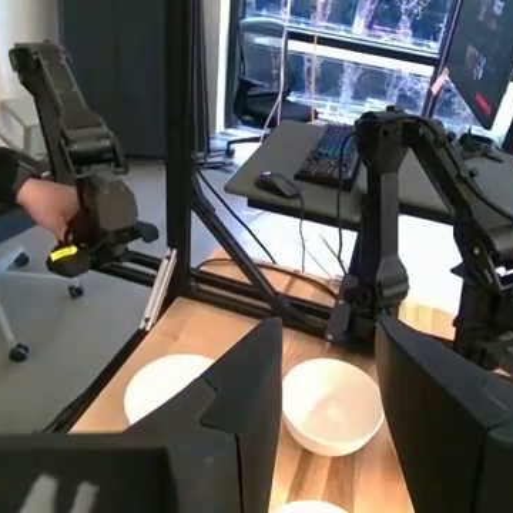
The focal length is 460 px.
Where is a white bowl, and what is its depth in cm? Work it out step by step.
Position in the image: (331, 394)
Opposite edges: (332, 359), (332, 455)
Apparent size = 455 − 359 = 96 px
Actual size ≈ 14.8 cm
Depth = focal length × actual size ÷ apparent size = 460 × 14.8 ÷ 96 = 70.9 cm
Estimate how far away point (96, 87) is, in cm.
320.6
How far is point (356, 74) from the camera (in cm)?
374.2
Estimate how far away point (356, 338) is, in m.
0.841
